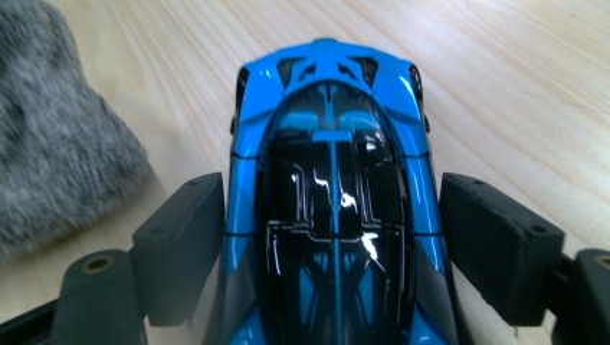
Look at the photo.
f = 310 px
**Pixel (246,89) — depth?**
Around 9.0cm.

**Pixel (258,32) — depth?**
Around 15.6cm.

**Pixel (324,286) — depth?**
Around 7.0cm.

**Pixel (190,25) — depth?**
Around 16.1cm.

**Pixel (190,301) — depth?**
Around 6.9cm.

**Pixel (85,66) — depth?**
Around 15.1cm.

